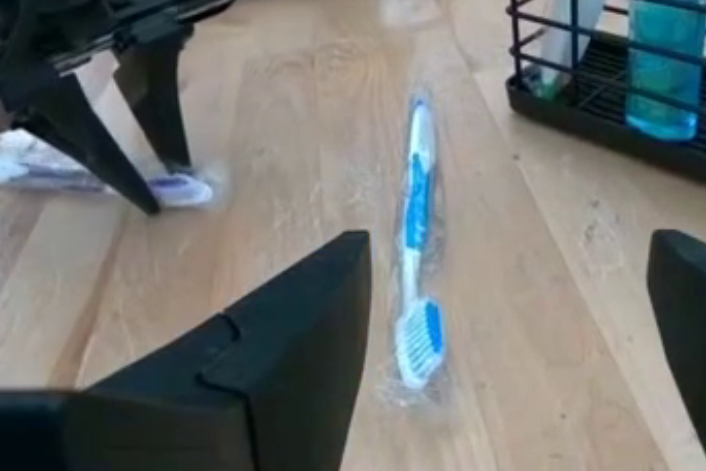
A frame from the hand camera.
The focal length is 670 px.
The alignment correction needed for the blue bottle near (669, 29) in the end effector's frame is 8.1 cm to the right and 0.3 cm up.
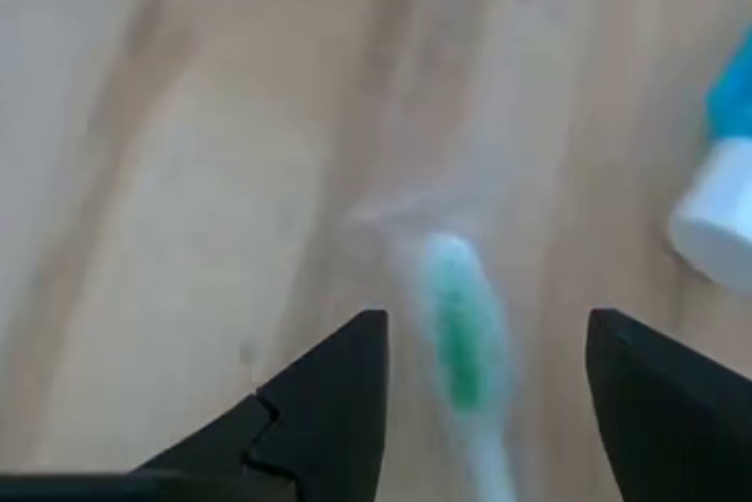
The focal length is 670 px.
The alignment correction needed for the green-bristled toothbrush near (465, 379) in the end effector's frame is 0.2 cm to the left and 1.4 cm down.
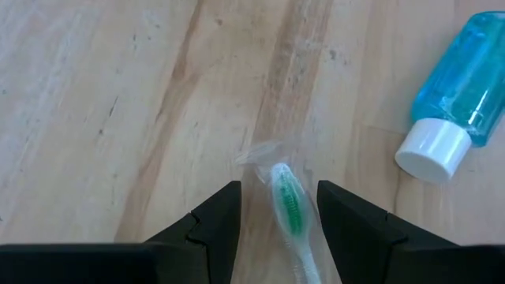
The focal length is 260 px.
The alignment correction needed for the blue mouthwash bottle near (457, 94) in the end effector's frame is 7.8 cm to the right and 3.8 cm up.
